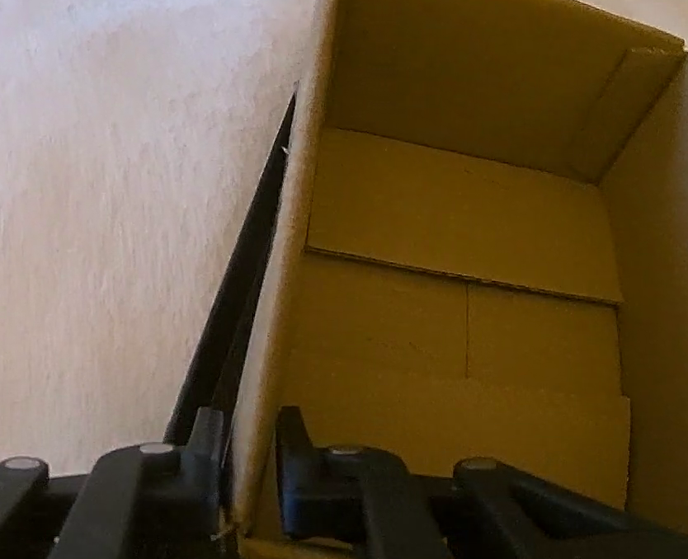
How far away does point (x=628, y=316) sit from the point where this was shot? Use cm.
About 22.7 centimetres.
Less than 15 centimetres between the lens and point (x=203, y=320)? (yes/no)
No.
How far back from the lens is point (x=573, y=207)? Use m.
About 0.258 metres.
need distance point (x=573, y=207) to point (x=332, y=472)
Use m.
About 0.198 metres.
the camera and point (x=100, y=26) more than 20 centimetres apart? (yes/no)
Yes.
